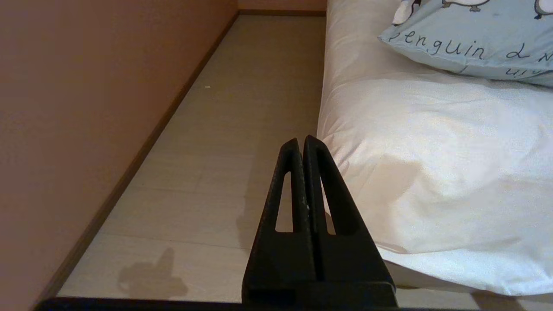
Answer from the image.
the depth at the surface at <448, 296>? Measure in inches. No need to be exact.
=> 30 in.
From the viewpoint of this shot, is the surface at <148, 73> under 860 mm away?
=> No.
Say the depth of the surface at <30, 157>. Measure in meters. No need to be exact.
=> 0.68 m.
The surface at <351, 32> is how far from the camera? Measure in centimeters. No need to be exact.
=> 64 cm.
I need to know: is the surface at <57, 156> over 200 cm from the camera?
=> No.
